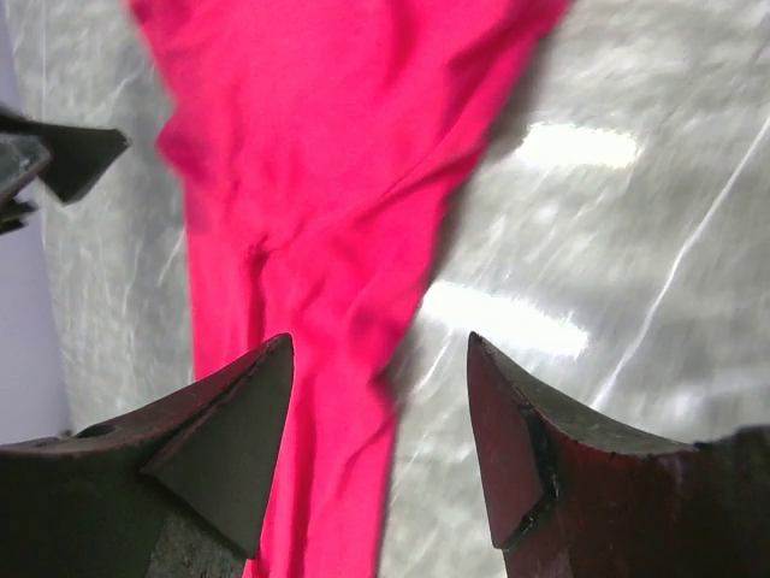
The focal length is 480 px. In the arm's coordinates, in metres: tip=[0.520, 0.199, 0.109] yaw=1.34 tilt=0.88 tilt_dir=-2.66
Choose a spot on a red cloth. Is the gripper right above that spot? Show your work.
Red cloth: pixel (327, 127)
Where the gripper would land: (516, 284)
Error right in the image ≈ -0.100 m
Error up in the image ≈ 0.074 m
Image right, in the arm's axes = (cos(yaw), sin(yaw)) = (cos(1.34), sin(1.34)) = (0.229, 0.973)
Image up, in the arm's axes = (-sin(yaw), cos(yaw)) = (-0.973, 0.229)
Move = error right × image right + error up × image up = -0.100 × (0.229, 0.973) + 0.074 × (-0.973, 0.229) = (-0.095, -0.080) m
Goal = tip + move = (0.520, 0.199) + (-0.095, -0.080) = (0.425, 0.119) m
Length of the move = √((-0.095)² + (-0.080)²) = 0.124 m
Lined up (within 0.02 m)? 0.124 ≥ 0.02, so no
